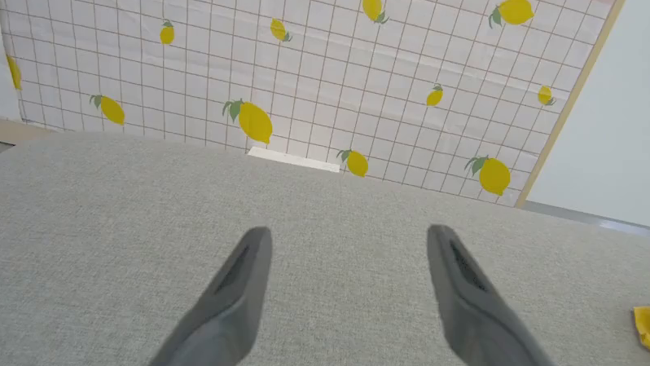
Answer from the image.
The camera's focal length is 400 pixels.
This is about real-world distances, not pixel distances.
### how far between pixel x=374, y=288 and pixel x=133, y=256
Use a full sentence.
Measured in 3D, the distance from pixel x=374, y=288 to pixel x=133, y=256 is 6.5 inches.

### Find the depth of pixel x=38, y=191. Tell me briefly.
The z-distance from the camera to pixel x=38, y=191 is 12.6 inches.

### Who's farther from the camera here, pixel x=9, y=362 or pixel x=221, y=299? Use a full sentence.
Seen from the camera, of pixel x=9, y=362 and pixel x=221, y=299 the further one is pixel x=9, y=362.

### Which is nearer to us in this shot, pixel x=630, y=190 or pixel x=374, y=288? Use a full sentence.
Of pixel x=630, y=190 and pixel x=374, y=288, the shallower in depth is pixel x=374, y=288.

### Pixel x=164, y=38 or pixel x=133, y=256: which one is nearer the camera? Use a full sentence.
Out of pixel x=164, y=38 and pixel x=133, y=256, closest to the camera is pixel x=133, y=256.

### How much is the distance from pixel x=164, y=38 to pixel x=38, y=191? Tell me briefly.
Pixel x=164, y=38 and pixel x=38, y=191 are 25.1 inches apart.

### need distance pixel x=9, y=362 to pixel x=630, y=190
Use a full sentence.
Measured in 3D, the distance from pixel x=9, y=362 to pixel x=630, y=190 is 54.0 inches.

